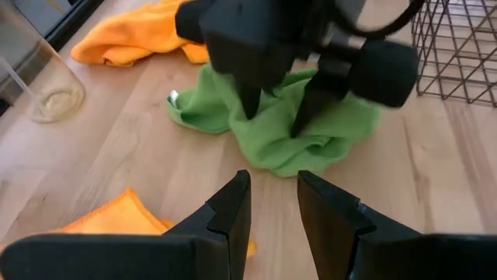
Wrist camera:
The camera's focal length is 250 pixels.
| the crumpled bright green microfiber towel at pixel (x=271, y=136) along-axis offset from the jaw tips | 126mm |
